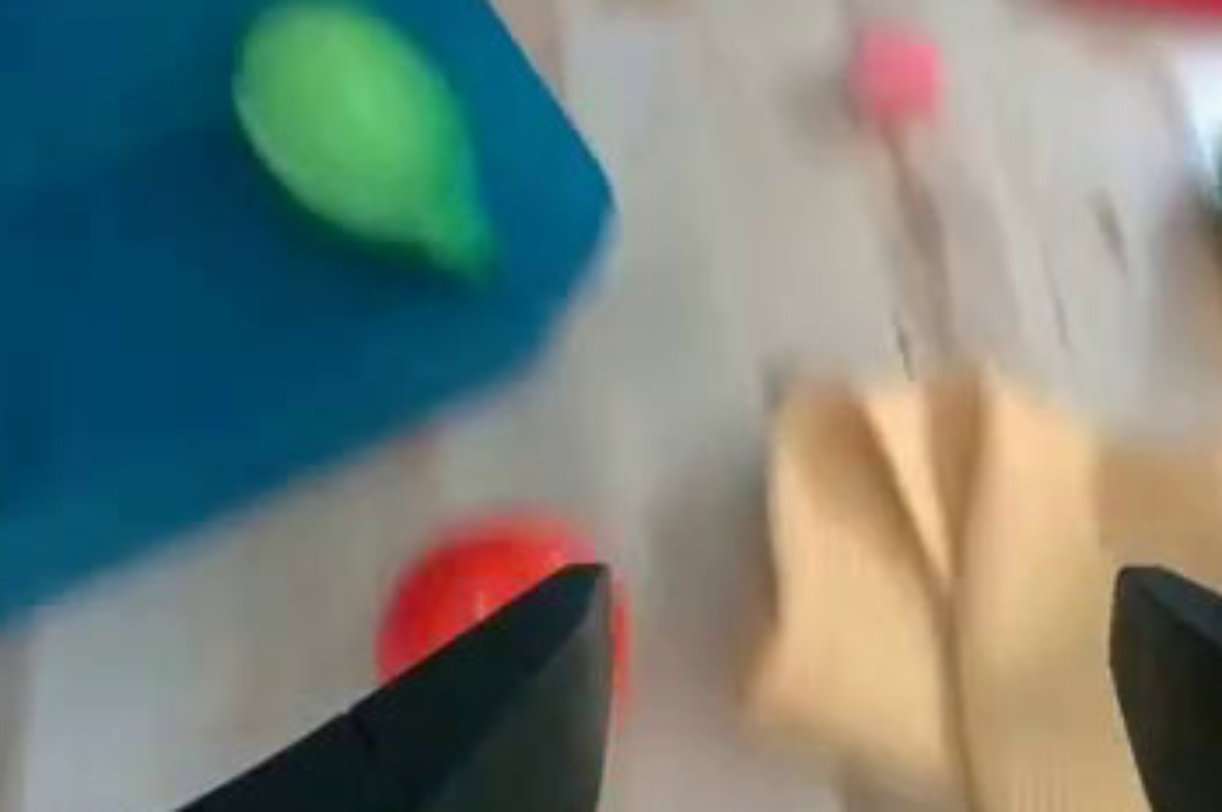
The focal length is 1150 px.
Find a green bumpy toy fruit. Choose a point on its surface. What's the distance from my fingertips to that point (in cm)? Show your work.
Where the fingertips would meet: at (893, 616), depth ≈ 10.9 cm
Green bumpy toy fruit: at (351, 113), depth ≈ 27.1 cm
Forward = object depth - fingertip depth = 27.1 - 10.9 = 16.2 cm
Right of the fingertips ≈ -11.3 cm
Down from the fingertips ≈ -9.2 cm
Straight-line distance = sqrt(forward^2 + right^2 + down^2) = sqrt(16.2^2 + (-11.3)^2 + (-9.2)^2) = 21.8 cm
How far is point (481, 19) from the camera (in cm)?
26.9
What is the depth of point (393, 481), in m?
0.284
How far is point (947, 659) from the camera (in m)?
0.287
